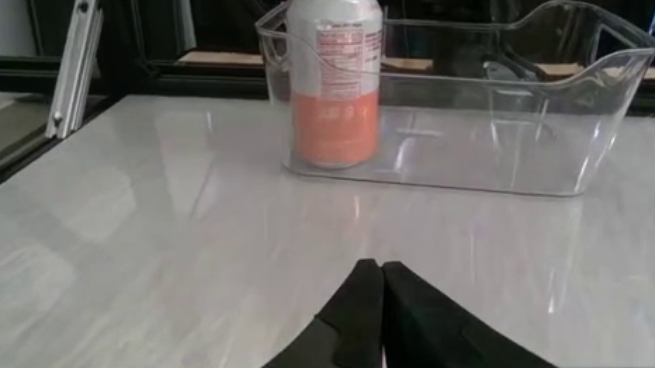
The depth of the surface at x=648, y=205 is 31 cm.
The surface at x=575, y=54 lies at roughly 39 cm from the camera.
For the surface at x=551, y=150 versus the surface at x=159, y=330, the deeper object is the surface at x=551, y=150.
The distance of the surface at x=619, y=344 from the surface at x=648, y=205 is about 14 cm.
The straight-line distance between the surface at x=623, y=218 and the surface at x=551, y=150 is 7 cm.
